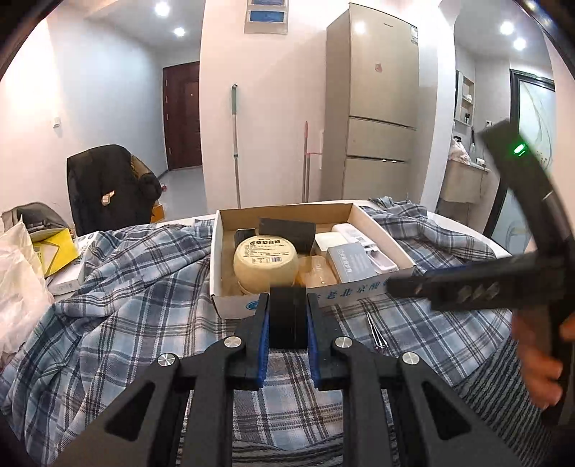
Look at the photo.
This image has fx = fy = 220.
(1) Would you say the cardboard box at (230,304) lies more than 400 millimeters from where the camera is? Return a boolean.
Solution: false
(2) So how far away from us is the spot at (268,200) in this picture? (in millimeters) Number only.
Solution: 1767
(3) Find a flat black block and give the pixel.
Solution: (288,318)
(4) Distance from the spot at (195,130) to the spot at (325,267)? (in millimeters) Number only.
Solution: 4227
